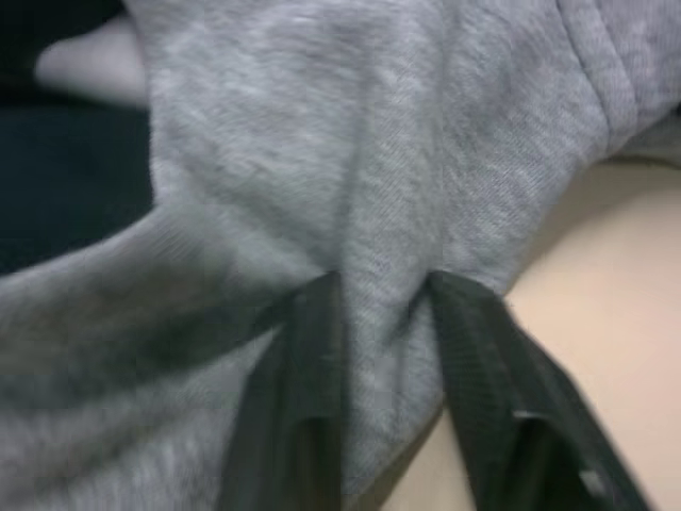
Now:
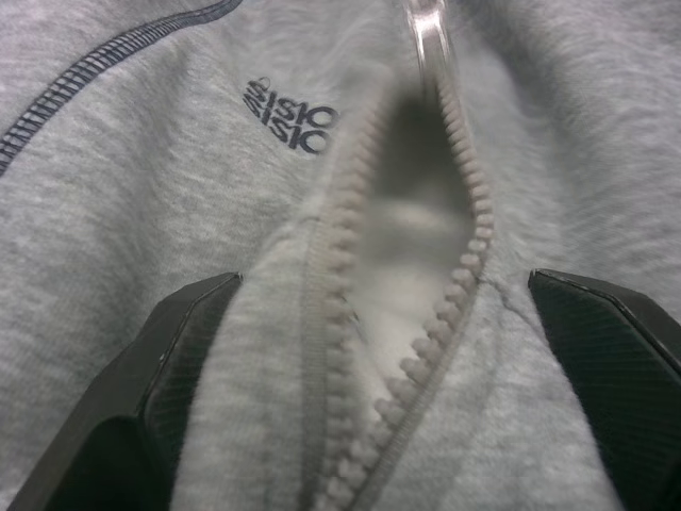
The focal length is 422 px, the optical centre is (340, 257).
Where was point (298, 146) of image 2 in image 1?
out of view
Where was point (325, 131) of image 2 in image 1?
out of view
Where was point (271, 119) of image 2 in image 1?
out of view
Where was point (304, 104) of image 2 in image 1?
out of view
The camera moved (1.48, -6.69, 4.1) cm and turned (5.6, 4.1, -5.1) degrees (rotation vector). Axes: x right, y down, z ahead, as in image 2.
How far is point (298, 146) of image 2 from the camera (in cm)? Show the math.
Match in image 1: out of view, so can't triangulate
Depth by eye ≈ 11.5 cm
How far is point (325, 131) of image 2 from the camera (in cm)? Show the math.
Match in image 1: out of view, so can't triangulate
Depth by eye ≈ 11.7 cm
